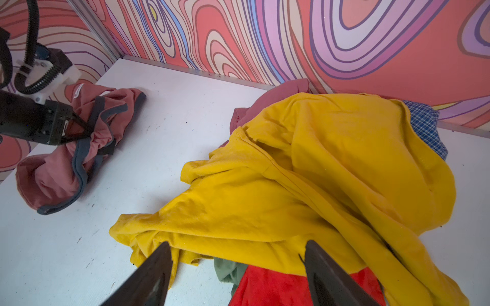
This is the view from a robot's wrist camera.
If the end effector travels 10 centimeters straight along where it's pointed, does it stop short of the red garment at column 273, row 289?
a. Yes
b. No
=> b.
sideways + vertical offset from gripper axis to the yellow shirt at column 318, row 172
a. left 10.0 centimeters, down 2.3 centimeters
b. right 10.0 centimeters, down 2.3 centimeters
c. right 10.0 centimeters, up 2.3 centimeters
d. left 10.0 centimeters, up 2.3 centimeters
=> b.
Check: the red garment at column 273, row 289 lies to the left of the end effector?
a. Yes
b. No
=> b.
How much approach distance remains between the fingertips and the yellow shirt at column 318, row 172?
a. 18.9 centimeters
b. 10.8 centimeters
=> b.
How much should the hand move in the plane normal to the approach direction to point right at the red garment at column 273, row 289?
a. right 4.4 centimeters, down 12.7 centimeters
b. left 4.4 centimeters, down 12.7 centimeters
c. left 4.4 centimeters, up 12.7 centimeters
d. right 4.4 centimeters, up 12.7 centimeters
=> a.
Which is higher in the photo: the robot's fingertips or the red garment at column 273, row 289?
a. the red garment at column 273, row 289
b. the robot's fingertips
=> b.
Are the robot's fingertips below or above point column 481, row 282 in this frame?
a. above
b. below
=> a.
